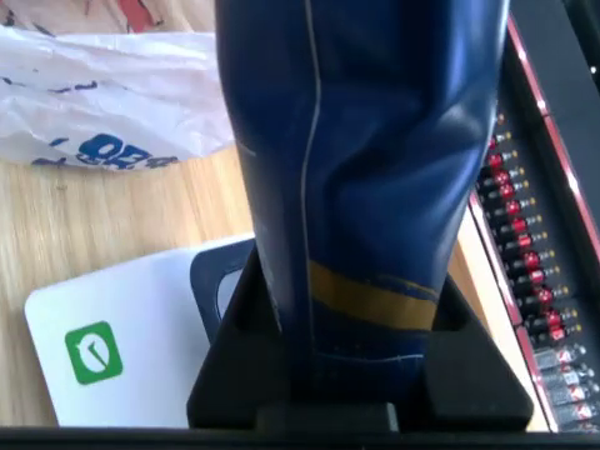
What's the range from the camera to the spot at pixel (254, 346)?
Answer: 0.075 m
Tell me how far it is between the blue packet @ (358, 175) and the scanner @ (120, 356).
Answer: 0.116 m
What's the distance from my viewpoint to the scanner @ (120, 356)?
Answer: 0.131 m
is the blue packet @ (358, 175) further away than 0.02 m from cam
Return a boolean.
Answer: true
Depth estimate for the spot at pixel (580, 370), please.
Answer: 2.136 m
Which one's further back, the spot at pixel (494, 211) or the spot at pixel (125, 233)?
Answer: the spot at pixel (494, 211)
